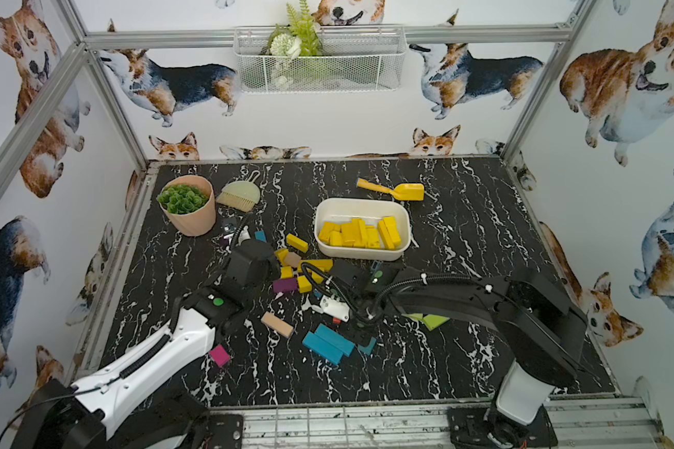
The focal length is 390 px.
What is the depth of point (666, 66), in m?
0.737
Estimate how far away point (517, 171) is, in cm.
125.8
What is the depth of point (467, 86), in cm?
109.9
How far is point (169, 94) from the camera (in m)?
1.083
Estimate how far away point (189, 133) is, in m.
1.192
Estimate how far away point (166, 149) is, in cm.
123.9
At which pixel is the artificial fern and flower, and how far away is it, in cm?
(300, 37), 83.5 cm
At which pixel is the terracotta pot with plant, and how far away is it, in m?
(189, 202), 0.975 m
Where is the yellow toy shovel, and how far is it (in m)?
(404, 191), 1.152 m
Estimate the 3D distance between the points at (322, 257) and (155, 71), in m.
0.666
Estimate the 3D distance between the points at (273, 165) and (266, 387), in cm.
65.9
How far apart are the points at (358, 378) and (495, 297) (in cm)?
43.7
